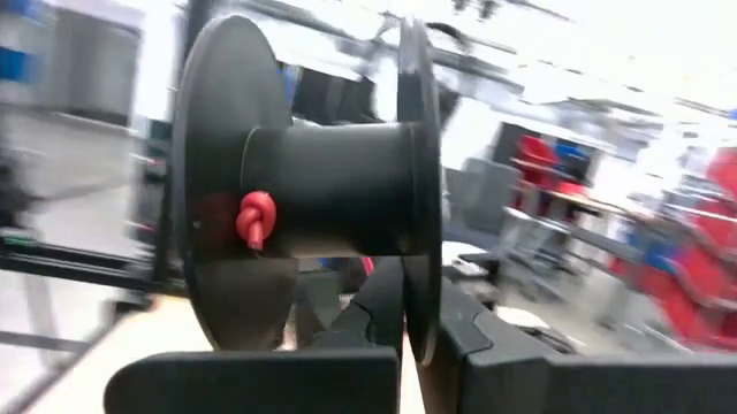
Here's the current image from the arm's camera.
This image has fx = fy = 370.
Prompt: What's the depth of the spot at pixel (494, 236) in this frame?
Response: 3.024 meters

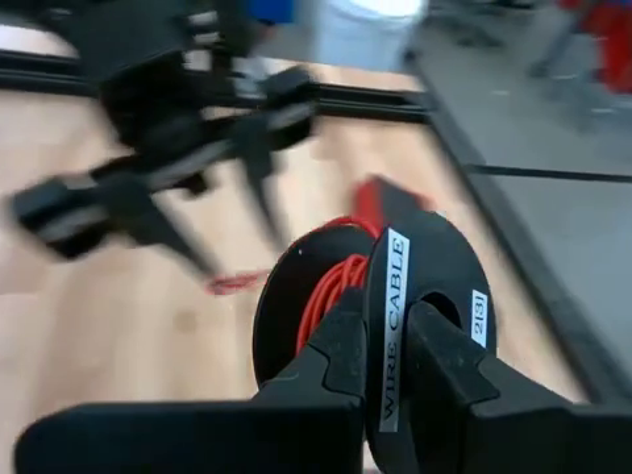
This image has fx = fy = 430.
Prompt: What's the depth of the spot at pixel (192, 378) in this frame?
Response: 0.390 meters

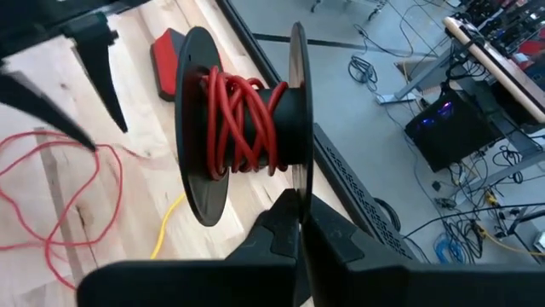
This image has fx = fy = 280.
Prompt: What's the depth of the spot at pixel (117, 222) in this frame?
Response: 0.287 meters

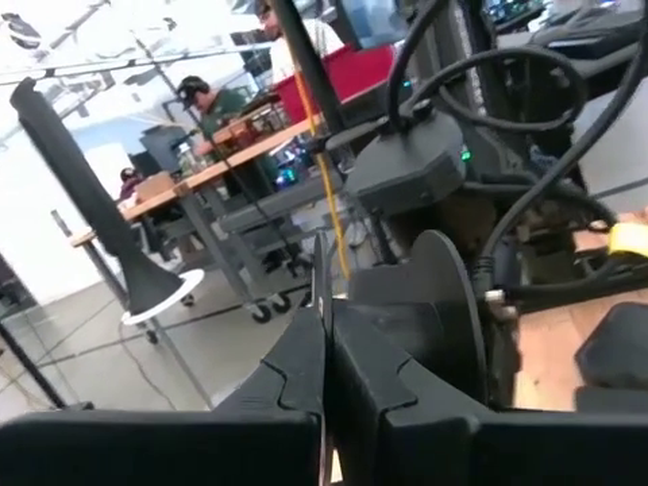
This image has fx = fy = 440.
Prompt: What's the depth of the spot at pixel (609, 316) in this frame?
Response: 0.420 meters

